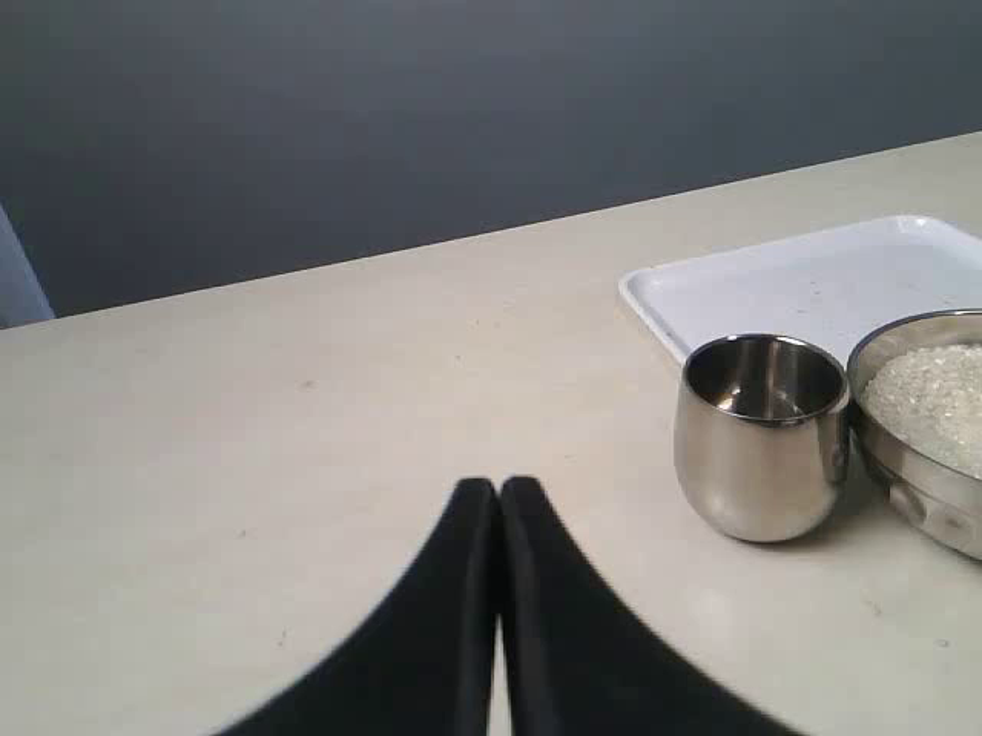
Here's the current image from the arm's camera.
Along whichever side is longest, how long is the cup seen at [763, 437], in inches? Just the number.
4.2
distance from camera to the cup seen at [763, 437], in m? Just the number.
0.324
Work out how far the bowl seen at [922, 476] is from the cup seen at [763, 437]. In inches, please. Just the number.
2.7
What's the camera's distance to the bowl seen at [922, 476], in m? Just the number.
0.321
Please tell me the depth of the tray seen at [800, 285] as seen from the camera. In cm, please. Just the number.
57.3
